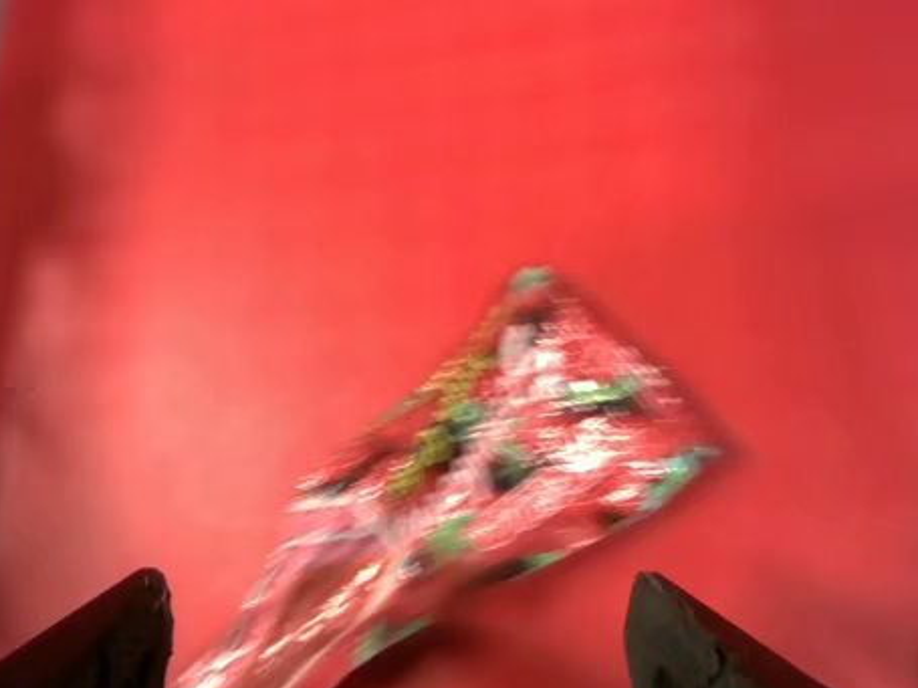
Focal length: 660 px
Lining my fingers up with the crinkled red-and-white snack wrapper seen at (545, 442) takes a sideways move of 0.03 m to the right.
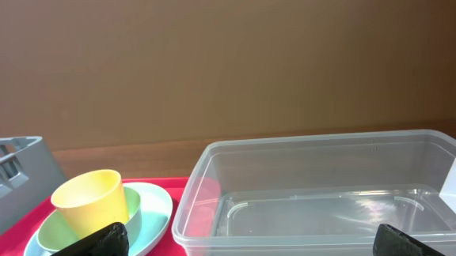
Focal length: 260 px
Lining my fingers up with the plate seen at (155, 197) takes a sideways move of 0.15 m to the left.
